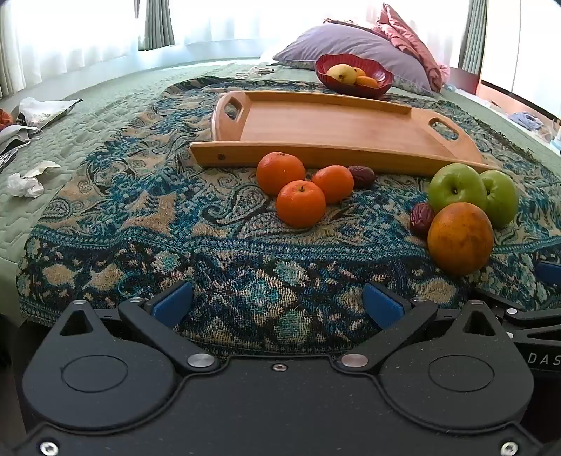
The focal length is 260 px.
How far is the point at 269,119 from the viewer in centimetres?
35.5

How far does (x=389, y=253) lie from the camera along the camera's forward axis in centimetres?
16.5

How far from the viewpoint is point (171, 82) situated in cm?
76.6

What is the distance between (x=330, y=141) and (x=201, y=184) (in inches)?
6.40

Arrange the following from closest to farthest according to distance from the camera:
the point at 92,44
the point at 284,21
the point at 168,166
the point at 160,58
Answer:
the point at 168,166
the point at 92,44
the point at 284,21
the point at 160,58

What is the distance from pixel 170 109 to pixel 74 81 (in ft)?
3.332

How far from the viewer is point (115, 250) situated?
152 mm

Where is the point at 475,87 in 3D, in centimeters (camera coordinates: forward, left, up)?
(132.4, -145.1, 98.4)

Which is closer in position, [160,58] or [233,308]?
[233,308]

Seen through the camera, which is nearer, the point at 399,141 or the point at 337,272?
the point at 337,272

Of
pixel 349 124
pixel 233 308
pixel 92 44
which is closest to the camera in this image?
pixel 233 308

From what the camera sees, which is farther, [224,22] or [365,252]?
[224,22]

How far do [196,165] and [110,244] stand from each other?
125 millimetres

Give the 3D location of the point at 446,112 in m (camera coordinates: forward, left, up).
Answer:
(0.566, -0.462, 0.299)

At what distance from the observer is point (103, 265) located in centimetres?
14.9

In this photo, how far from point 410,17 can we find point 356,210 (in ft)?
6.167

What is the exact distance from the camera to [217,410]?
4.3 cm

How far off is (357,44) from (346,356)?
1.150 meters

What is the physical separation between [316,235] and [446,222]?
0.091 metres

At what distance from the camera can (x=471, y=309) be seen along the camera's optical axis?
7.2cm

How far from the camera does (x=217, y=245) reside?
0.169m

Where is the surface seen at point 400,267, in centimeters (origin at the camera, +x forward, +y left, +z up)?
(15.6, -7.9, -3.0)

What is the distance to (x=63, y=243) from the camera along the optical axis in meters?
0.161
